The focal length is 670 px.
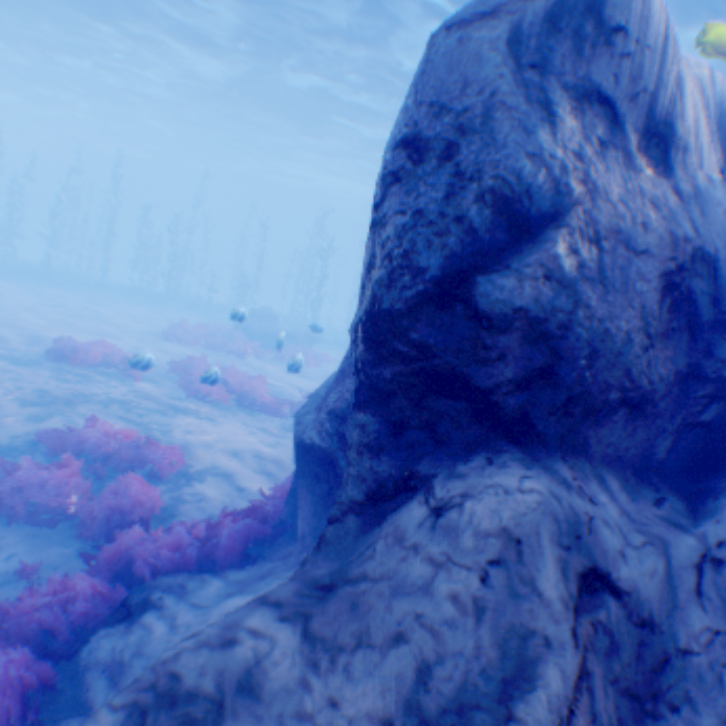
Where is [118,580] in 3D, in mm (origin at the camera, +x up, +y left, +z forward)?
(-2599, 2897, 7842)

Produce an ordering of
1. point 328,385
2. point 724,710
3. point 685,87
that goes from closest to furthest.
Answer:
1. point 724,710
2. point 685,87
3. point 328,385

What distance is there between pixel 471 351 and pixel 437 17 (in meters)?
21.4

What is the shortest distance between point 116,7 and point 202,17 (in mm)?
4117

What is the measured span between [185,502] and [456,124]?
25.3 ft

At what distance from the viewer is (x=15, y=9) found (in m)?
32.8

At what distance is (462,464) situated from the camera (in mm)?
4551

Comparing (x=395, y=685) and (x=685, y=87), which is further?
(x=685, y=87)

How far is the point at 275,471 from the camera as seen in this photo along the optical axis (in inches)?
492

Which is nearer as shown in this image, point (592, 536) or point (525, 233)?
point (592, 536)

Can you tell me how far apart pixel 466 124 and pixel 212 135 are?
5332 cm

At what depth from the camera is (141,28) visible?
31.2 meters

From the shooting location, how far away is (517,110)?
15.0 feet

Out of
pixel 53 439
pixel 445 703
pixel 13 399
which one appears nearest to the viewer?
pixel 445 703

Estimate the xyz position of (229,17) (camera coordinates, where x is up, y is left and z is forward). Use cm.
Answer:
(1334, 518, 2726)

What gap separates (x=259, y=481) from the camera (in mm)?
11602

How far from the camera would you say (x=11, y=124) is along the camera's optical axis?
251 feet

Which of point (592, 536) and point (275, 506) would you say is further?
point (275, 506)

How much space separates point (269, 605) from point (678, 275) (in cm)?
386

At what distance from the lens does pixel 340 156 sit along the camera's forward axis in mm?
50490

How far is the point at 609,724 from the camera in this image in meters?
3.77

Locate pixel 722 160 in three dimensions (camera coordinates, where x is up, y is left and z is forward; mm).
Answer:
(2066, -3724, 7053)

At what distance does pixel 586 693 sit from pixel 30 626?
19.8ft
